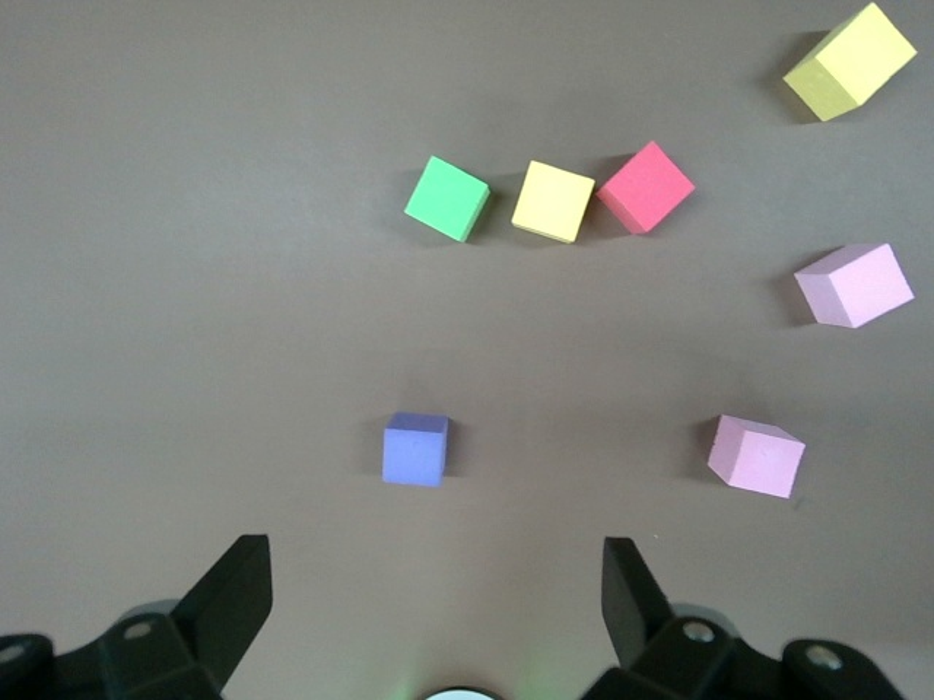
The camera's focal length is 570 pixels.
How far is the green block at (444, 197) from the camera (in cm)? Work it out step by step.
Physical size ≈ 6.4 cm
Edge pixels: (418, 184), (478, 214)
Size in pixels = √((478 - 418)² + (214 - 184)²) = 67 px
Depth = focal length · physical size / size in pixels = 570 · 6.4 / 67 = 54.4 cm
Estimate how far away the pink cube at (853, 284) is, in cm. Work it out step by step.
Physical size ≈ 7.5 cm
Edge pixels: (837, 251), (871, 318)
Size in pixels = √((871 - 837)² + (318 - 251)²) = 75 px
Depth = focal length · physical size / size in pixels = 570 · 7.5 / 75 = 57.0 cm
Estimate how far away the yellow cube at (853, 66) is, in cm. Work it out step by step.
Physical size ≈ 6.6 cm
Edge pixels: (826, 38), (876, 91)
Size in pixels = √((876 - 826)² + (91 - 38)²) = 73 px
Depth = focal length · physical size / size in pixels = 570 · 6.6 / 73 = 51.5 cm
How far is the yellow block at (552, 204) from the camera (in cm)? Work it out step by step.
Physical size ≈ 6.1 cm
Edge pixels: (543, 234), (563, 171)
Size in pixels = √((563 - 543)² + (234 - 171)²) = 66 px
Depth = focal length · physical size / size in pixels = 570 · 6.1 / 66 = 52.7 cm
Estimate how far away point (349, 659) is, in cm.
69.7
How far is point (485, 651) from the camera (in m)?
0.68
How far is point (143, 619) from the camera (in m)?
0.11
